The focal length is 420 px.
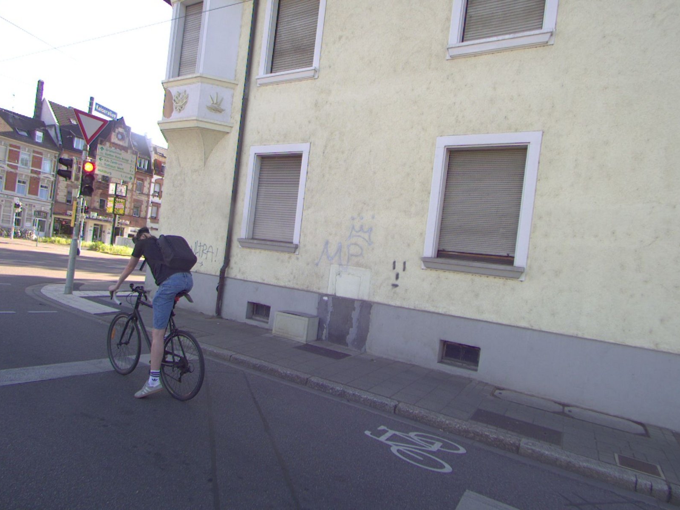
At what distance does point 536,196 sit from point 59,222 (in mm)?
64497

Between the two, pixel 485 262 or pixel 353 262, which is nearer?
pixel 485 262

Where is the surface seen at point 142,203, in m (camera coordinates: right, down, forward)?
(-30.78, -7.73, 64.34)

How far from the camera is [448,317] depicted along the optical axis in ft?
21.6

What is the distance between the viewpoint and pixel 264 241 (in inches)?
341

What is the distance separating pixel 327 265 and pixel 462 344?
107 inches

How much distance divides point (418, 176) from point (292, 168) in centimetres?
272

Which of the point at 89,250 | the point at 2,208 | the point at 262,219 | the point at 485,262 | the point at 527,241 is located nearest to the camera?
the point at 527,241

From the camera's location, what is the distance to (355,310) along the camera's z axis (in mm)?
7363

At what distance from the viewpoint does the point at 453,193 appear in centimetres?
692

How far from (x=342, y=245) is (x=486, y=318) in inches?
107

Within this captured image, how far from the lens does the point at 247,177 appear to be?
8877mm

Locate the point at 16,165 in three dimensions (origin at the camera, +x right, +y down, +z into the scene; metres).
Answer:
(-39.03, -10.38, 49.31)

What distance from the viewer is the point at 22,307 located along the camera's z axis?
7.80 meters

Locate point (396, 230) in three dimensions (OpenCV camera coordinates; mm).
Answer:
(958, -397, 7191)

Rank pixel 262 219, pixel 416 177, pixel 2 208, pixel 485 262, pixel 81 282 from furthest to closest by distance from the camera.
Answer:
pixel 2 208
pixel 81 282
pixel 262 219
pixel 416 177
pixel 485 262

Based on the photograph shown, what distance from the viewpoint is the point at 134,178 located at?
35.5 ft

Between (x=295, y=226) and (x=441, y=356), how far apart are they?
365 cm

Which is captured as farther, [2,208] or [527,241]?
[2,208]

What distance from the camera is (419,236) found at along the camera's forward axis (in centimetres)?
700

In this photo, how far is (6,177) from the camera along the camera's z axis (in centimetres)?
4859

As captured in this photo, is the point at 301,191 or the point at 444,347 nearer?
the point at 444,347

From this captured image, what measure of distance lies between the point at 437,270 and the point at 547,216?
1.73m
